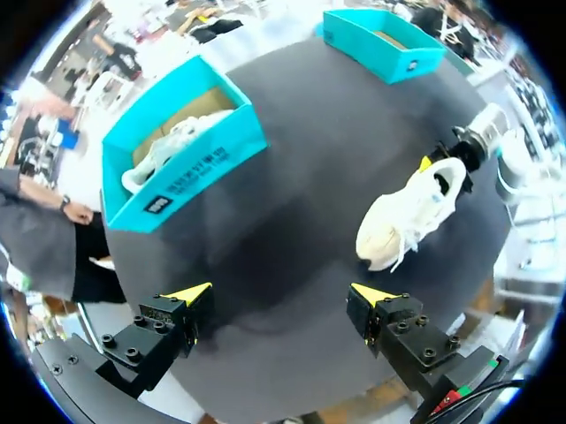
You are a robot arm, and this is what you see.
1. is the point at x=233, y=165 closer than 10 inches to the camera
no
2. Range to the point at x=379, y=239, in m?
approx. 0.275 metres
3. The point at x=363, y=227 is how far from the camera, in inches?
approx. 12.4 inches
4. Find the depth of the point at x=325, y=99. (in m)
approx. 0.390 metres
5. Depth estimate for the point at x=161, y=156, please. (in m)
approx. 0.306 metres
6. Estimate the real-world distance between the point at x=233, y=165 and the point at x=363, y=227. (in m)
approx. 0.287 metres
